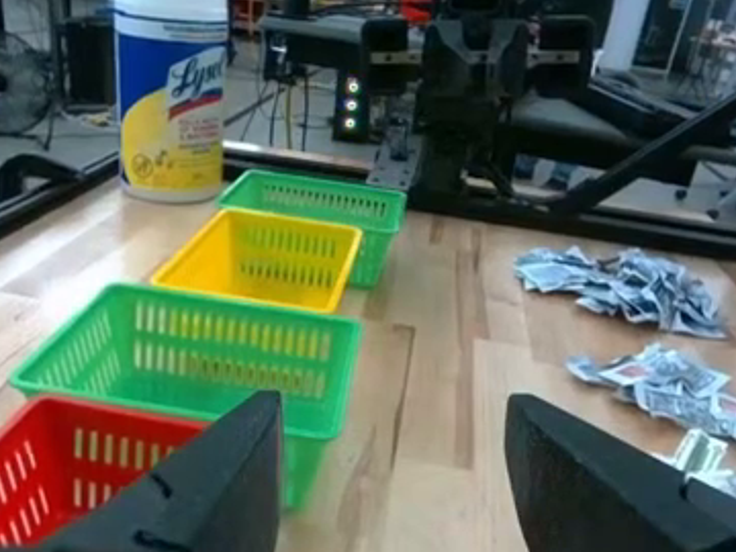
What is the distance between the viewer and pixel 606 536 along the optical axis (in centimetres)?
7.4

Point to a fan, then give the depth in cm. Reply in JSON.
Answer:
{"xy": [7, 78], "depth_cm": 315.1}

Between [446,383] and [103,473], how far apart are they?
18.6 cm

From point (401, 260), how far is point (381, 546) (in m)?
0.263

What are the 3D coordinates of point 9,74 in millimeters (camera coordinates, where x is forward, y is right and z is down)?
(3144, -1736, -972)

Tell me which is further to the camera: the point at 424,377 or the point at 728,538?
the point at 424,377

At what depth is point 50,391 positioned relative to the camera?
276 mm

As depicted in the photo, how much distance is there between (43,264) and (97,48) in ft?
10.422

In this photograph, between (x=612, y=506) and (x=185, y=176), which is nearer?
(x=612, y=506)

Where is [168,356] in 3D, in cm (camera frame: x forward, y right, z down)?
(37.5, -11.5, 4.7)

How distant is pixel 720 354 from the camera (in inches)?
17.62

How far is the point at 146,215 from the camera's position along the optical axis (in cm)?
54.5

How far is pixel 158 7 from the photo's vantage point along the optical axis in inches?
23.33

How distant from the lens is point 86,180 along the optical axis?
1.941ft

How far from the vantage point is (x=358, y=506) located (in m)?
0.290

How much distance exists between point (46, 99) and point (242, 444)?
11.851 ft

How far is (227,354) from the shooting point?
1.217 feet

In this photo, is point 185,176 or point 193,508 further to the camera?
point 185,176
